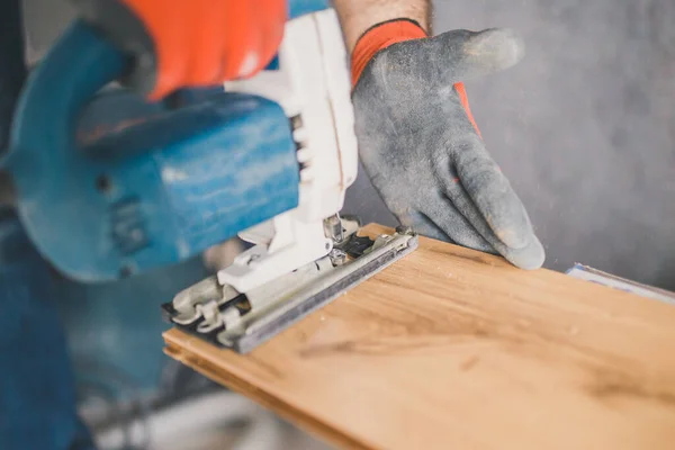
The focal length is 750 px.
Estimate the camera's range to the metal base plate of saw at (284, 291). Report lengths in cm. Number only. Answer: 44.4
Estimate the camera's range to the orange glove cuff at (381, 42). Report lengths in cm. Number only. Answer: 52.8
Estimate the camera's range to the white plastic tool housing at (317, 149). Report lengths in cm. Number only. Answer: 40.4
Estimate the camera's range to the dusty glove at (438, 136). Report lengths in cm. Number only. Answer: 49.5
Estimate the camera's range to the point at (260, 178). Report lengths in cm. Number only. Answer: 38.7
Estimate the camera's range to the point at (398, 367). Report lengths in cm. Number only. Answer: 38.3
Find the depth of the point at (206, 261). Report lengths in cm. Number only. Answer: 55.9
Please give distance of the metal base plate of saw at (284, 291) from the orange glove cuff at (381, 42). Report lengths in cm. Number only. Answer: 19.7
